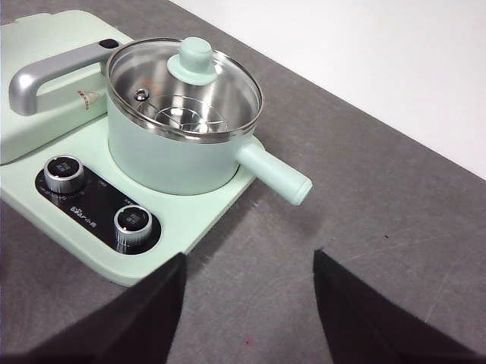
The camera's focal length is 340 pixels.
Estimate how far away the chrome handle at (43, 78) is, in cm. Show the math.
True size ~ 11.0 cm
Edge pixels: (9, 104), (94, 42)
Size in pixels = sqrt((94 - 9)**2 + (104 - 42)**2) = 105 px
Distance = focal length * true size / size in pixels = 340 * 11.0 / 105 = 35.6 cm
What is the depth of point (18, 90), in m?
0.32
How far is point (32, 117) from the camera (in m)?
0.34
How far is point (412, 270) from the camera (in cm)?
46.5
